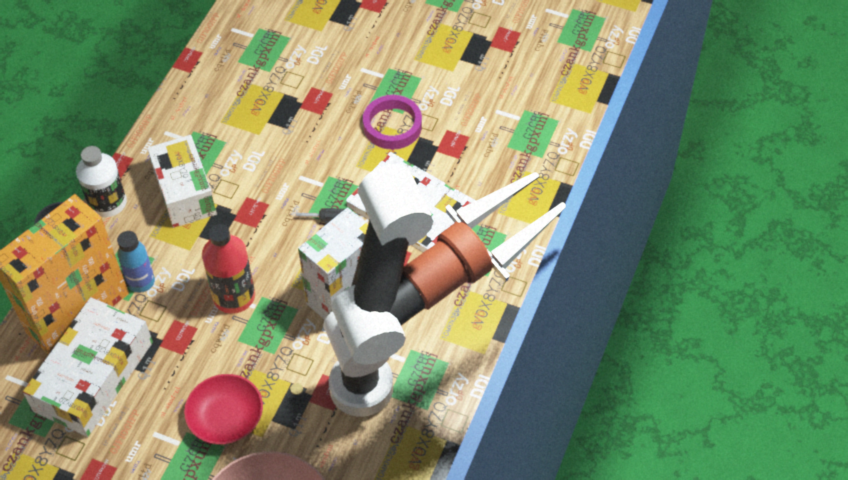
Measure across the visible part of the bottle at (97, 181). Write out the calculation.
True size ≈ 6.0 cm
Endpoints: (81, 187), (118, 175)
Size in pixels = √((118 − 81)² + (187 − 175)²) = 39 px
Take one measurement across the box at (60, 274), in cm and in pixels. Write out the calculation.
True size ≈ 16.8 cm
Endpoints: (14, 309), (108, 239)
Size in pixels = √((108 − 14)² + (309 − 239)²) = 117 px
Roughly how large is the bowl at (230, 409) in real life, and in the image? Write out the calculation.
True size ≈ 11.1 cm
Endpoints: (185, 409), (262, 409)
Size in pixels = 262 − 185 = 77 px
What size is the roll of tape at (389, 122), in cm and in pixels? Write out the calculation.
True size ≈ 9.6 cm
Endpoints: (363, 122), (421, 122)
Size in pixels = 421 − 363 = 58 px
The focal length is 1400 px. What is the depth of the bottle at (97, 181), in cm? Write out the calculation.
Depth = focal length × true size / size in pixels = 1400 × 6.0 / 39 = 215.4 cm
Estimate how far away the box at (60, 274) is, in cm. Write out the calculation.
Depth = focal length × true size / size in pixels = 1400 × 16.8 / 117 = 201.0 cm
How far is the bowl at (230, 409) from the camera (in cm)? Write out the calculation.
Depth = focal length × true size / size in pixels = 1400 × 11.1 / 77 = 201.8 cm
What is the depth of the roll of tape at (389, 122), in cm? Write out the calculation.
Depth = focal length × true size / size in pixels = 1400 × 9.6 / 58 = 231.7 cm
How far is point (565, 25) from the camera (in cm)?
246.3
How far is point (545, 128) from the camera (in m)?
2.335
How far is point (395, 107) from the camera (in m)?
2.359
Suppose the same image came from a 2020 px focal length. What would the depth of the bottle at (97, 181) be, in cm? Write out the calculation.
Depth = focal length × true size / size in pixels = 2020 × 6.0 / 39 = 310.8 cm
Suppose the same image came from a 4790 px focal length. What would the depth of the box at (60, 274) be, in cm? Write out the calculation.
Depth = focal length × true size / size in pixels = 4790 × 16.8 / 117 = 687.8 cm
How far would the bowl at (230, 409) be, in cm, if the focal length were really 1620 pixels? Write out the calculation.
Depth = focal length × true size / size in pixels = 1620 × 11.1 / 77 = 233.5 cm
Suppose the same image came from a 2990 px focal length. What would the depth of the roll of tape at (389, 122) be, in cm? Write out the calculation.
Depth = focal length × true size / size in pixels = 2990 × 9.6 / 58 = 494.9 cm
